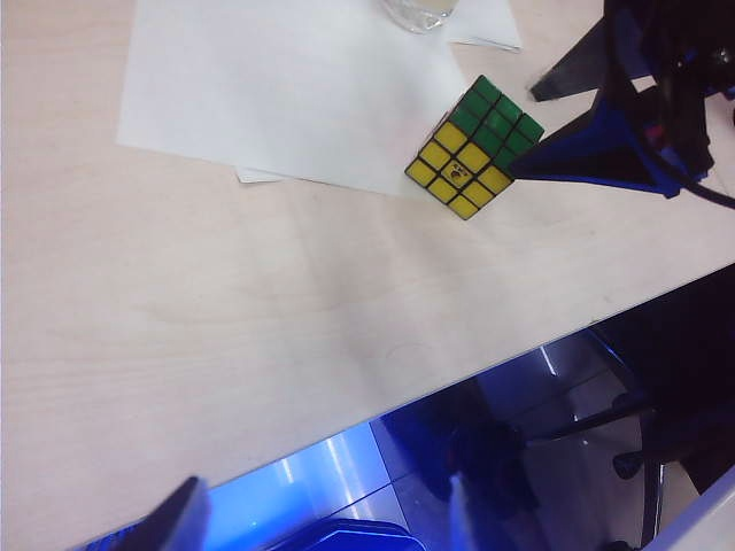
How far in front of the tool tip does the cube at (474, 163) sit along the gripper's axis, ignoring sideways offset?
~0.258 m.
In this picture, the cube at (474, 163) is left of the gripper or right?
Right.
